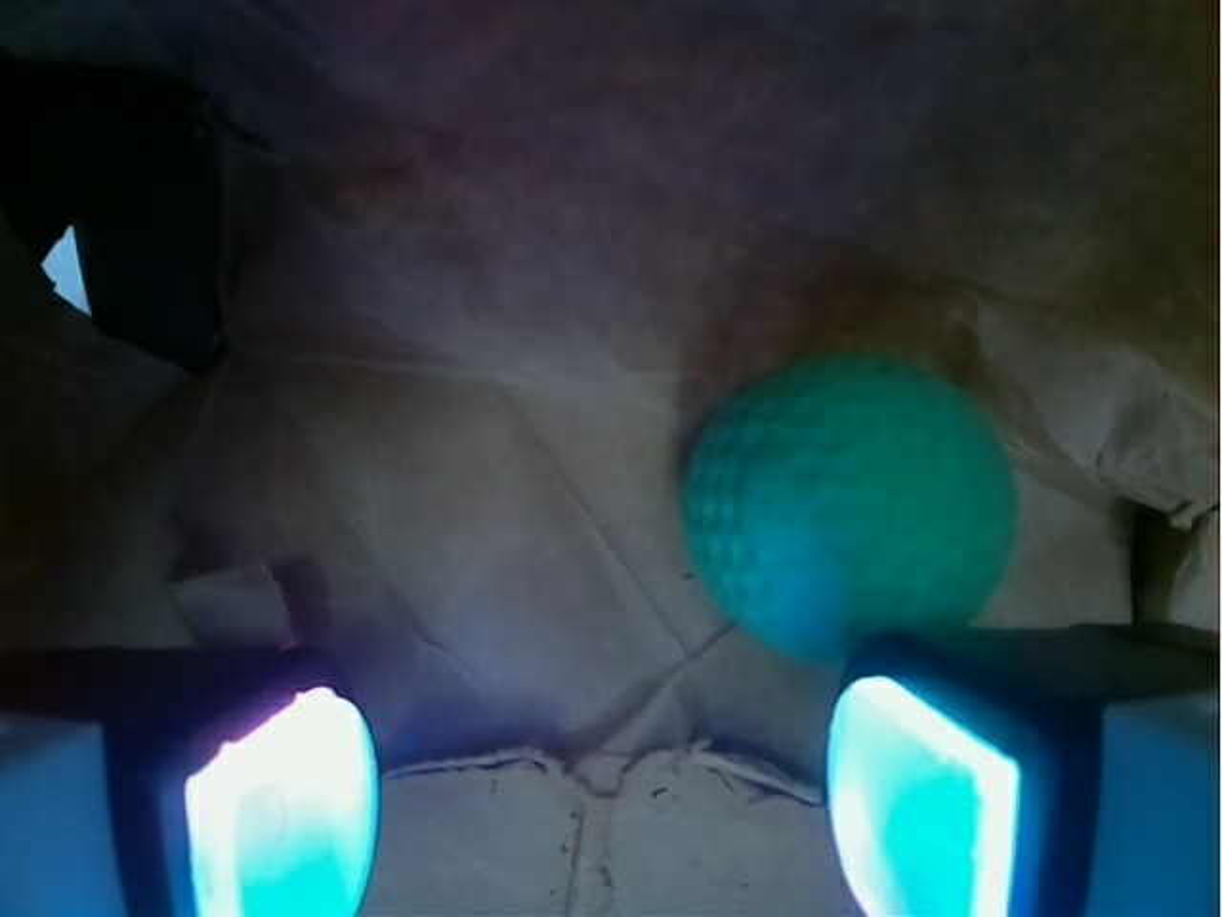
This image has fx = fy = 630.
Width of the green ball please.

Roughly 39 mm.

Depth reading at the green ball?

Depth: 66 mm.

